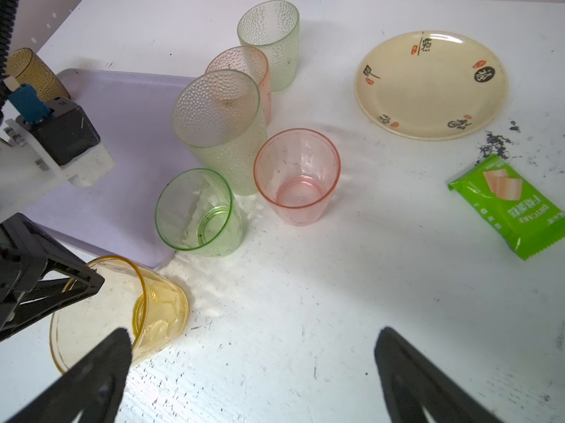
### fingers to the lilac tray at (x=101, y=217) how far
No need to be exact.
I'd put it at 316 mm.

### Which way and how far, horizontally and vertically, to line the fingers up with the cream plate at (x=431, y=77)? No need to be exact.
Approximately 217 mm right and 73 mm up.

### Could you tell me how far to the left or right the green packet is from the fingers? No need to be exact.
227 mm right, roughly.

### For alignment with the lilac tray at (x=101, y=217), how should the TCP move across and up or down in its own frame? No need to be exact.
Shift 202 mm left and 86 mm down.

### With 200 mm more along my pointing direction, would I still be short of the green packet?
No.

